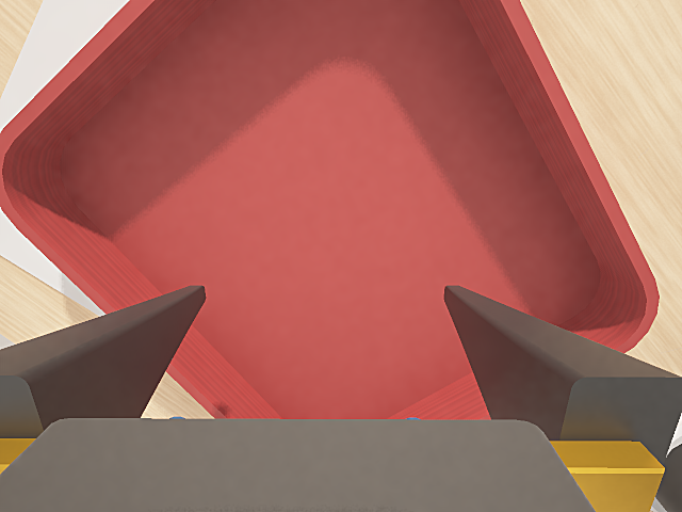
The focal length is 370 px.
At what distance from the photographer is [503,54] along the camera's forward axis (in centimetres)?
14.9

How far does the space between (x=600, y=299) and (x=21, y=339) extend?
1.089 feet

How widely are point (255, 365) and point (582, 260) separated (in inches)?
7.49

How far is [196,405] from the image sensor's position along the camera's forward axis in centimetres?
23.6

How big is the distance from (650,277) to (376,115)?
141 mm

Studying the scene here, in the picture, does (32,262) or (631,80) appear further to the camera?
(32,262)

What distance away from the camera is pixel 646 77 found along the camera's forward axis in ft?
0.55

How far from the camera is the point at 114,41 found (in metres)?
0.14

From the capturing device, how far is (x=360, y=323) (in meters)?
0.21

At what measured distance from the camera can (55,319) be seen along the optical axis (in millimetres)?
216

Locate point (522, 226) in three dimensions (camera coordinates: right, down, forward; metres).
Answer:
(0.093, -0.015, 0.188)

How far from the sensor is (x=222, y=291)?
0.20 metres

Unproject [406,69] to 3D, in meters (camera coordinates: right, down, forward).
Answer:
(0.029, -0.083, 0.165)

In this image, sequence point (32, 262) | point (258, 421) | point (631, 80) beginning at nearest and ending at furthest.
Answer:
point (258, 421) → point (631, 80) → point (32, 262)

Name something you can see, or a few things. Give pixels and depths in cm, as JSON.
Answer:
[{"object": "tray", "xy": [325, 195], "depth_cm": 18.4}]

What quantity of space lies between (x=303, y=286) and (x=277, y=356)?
0.159 feet

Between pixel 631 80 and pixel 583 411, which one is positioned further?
pixel 631 80

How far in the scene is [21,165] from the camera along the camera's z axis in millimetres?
160
